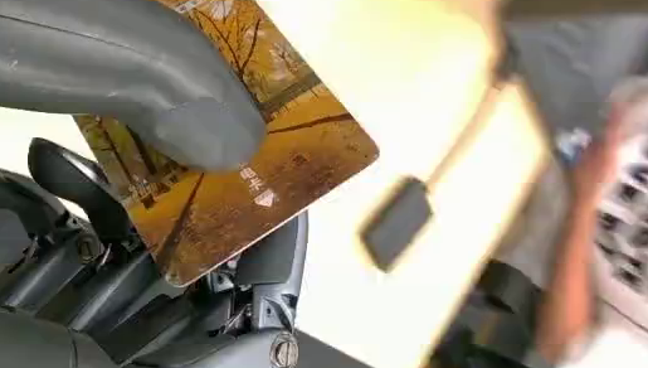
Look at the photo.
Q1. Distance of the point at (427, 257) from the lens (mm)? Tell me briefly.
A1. Measured from the camera, the point at (427, 257) is 544 mm away.

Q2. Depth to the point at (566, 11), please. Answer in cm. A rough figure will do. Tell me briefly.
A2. The depth of the point at (566, 11) is 43 cm.

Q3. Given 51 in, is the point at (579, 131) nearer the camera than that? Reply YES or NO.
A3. YES

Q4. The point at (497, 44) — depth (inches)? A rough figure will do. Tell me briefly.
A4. Along the camera's viewing axis, the point at (497, 44) is 20 in out.

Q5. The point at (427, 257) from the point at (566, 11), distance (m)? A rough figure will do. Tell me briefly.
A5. Going straight from the point at (427, 257) to the point at (566, 11) covers 0.24 m.

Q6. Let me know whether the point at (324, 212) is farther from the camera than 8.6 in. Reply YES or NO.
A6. YES

